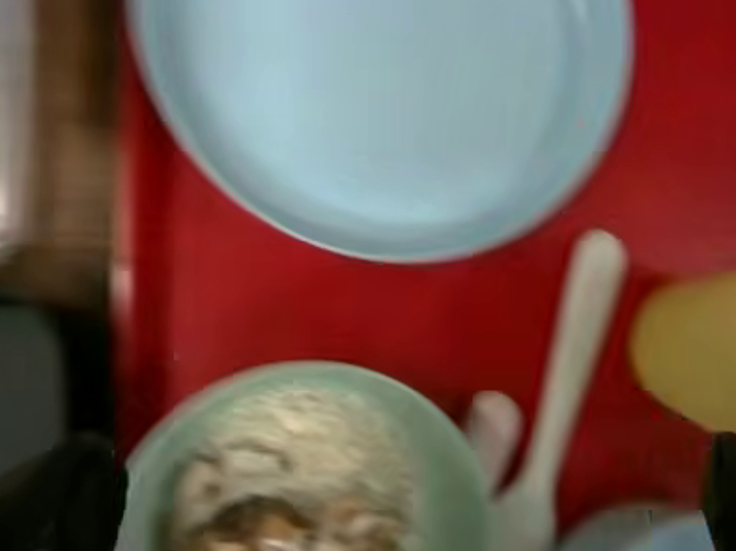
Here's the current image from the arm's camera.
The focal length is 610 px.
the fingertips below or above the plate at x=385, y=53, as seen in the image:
below
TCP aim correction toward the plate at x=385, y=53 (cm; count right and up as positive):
(-1.1, +3.7)
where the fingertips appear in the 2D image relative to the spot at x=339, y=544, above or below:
above
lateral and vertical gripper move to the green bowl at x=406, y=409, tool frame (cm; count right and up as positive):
(-0.2, -8.8)
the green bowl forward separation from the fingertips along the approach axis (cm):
11.5
